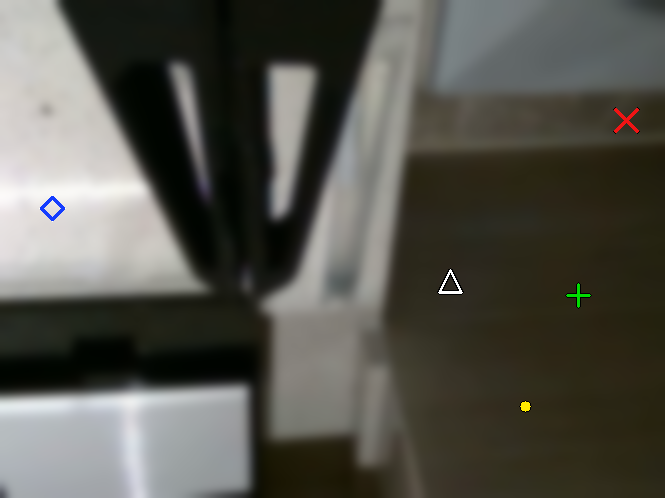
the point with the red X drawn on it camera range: 77.8 cm
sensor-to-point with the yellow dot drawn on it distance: 50.7 cm
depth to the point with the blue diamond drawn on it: 44.7 cm
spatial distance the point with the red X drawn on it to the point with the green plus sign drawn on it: 28.6 cm
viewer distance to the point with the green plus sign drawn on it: 59.7 cm
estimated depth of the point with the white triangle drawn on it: 60.1 cm
